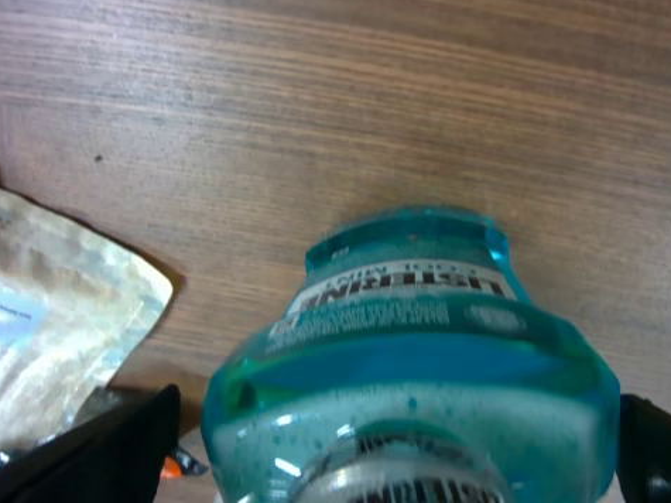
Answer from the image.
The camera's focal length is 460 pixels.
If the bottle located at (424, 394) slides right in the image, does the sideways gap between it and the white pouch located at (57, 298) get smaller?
no
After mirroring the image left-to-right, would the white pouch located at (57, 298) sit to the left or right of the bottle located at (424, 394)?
right
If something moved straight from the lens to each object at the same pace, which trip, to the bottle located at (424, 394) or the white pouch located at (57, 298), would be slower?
the white pouch
